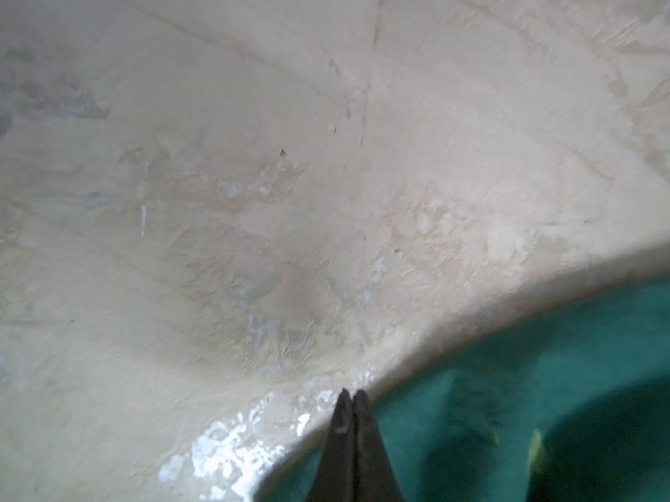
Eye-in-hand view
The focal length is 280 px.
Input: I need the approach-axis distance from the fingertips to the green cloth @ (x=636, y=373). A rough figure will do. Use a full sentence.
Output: Measured along the approach axis, the fingertips are short of the green cloth @ (x=636, y=373) by 3 cm.
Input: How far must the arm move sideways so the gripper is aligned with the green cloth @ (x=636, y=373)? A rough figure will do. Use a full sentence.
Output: Lining my fingers up with the green cloth @ (x=636, y=373) takes a sideways move of 13 cm right.
